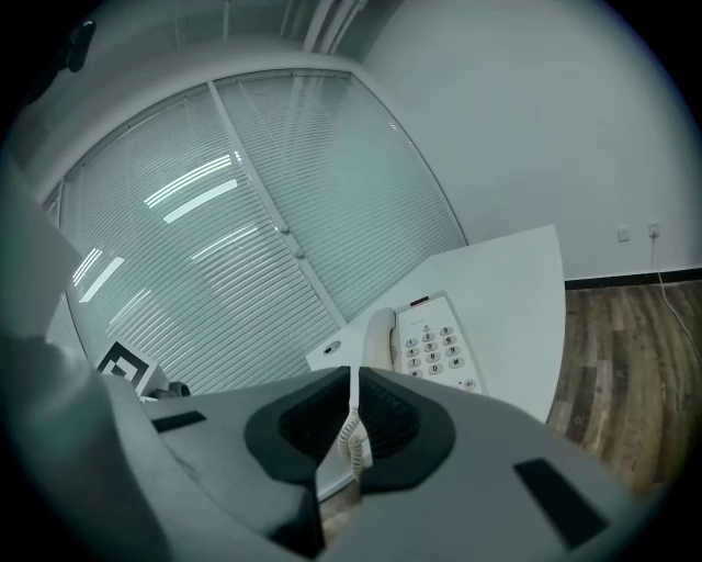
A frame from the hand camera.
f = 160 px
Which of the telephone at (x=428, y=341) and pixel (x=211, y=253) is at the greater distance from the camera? Pixel (x=211, y=253).
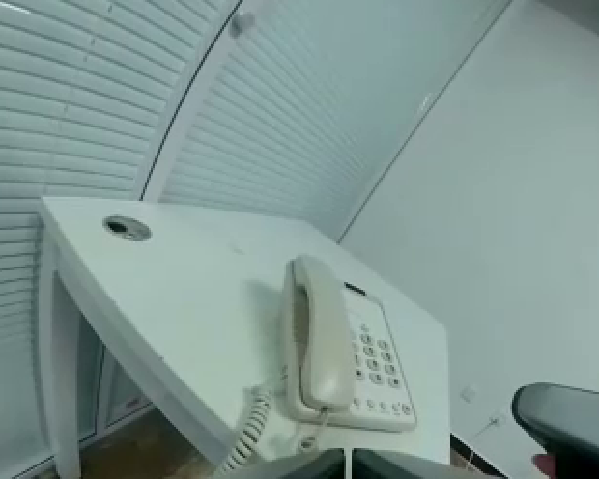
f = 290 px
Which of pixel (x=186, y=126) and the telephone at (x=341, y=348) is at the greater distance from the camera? Pixel (x=186, y=126).
